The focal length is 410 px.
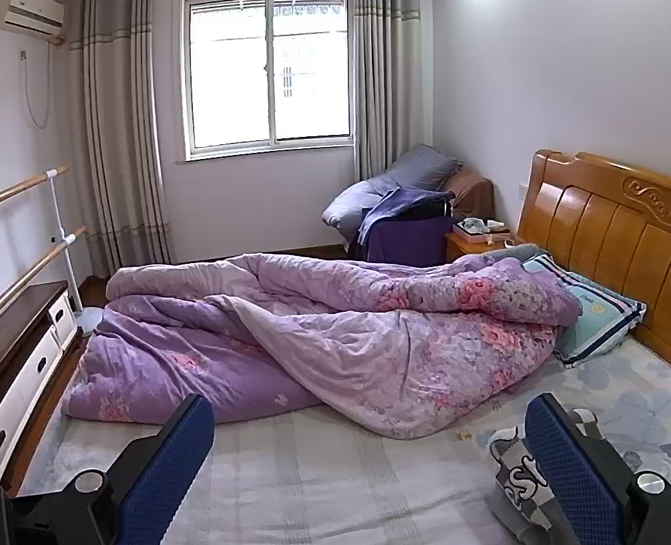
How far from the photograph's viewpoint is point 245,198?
3.304 meters

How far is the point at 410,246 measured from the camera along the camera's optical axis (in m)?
2.469

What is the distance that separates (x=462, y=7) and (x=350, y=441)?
2.965 metres

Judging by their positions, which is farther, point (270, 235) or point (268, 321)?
point (270, 235)

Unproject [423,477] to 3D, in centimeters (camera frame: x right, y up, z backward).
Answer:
(19.7, -47.5, -84.7)

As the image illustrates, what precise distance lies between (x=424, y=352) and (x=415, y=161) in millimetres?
2143

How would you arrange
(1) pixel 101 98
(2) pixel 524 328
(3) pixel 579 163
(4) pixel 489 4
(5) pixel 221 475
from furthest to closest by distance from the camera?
(1) pixel 101 98 > (4) pixel 489 4 > (3) pixel 579 163 > (2) pixel 524 328 > (5) pixel 221 475

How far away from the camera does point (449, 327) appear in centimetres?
117.0

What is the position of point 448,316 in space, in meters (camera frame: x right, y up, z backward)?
(0.345, -0.134, -1.219)

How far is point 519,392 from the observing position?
3.582 ft

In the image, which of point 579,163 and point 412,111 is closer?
point 579,163

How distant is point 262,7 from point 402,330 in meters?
3.045

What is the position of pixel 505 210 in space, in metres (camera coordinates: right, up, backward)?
(1.079, 0.406, -2.435)

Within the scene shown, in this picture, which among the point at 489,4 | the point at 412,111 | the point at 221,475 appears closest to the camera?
the point at 221,475

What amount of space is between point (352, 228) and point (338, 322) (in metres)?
1.591

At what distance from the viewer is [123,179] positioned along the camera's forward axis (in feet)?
9.718

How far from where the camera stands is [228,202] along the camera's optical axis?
3285 millimetres

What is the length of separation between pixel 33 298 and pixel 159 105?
180.1cm

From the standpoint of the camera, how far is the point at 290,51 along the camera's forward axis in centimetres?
305.9

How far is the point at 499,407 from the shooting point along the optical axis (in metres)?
1.044

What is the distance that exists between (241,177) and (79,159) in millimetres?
1436

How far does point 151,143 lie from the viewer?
2.920 metres

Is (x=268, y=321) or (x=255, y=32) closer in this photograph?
(x=268, y=321)
